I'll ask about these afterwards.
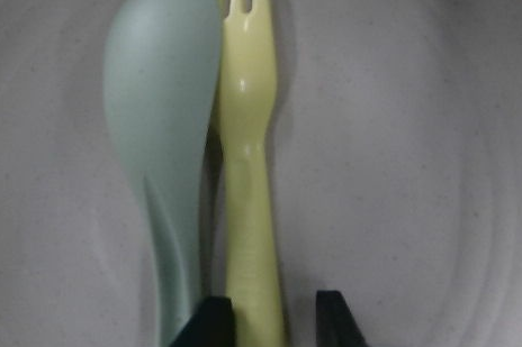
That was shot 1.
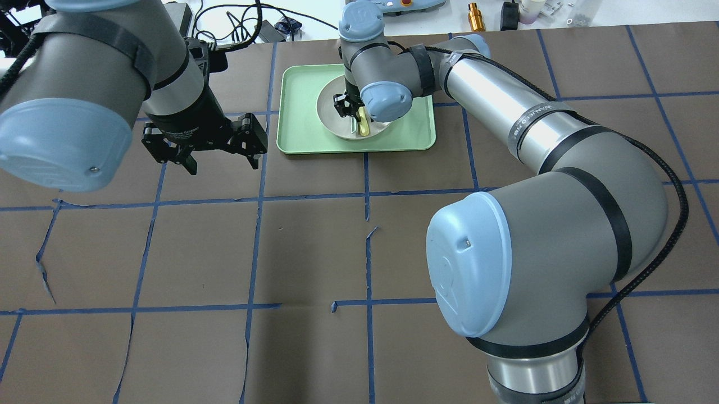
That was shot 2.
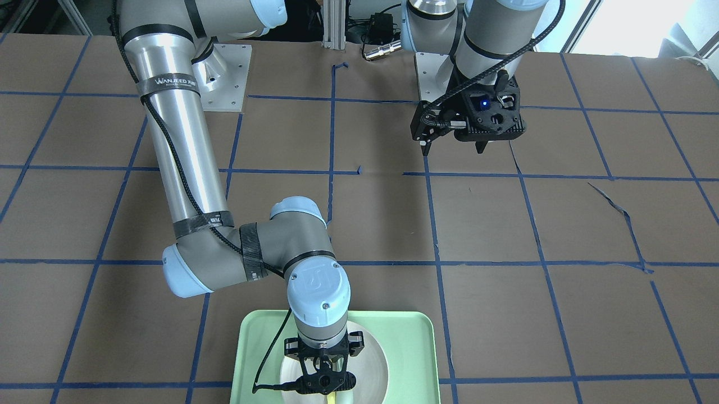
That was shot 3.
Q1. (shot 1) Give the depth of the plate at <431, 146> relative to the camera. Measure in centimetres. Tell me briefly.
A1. Maybe 16.0 cm.

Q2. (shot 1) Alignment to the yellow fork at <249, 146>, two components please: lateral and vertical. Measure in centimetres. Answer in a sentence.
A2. Shift 0.7 cm to the left and 5.5 cm up.

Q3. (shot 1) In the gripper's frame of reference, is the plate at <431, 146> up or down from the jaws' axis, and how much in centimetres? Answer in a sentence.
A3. It's 5.4 cm up.

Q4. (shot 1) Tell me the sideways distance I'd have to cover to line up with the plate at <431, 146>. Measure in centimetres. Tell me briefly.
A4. Roughly 4.9 cm to the right for the plate at <431, 146>.

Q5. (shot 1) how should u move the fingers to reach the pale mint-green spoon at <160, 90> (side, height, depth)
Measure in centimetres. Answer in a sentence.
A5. Go 3.2 cm to the left, 7.2 cm up and 0.7 cm back.

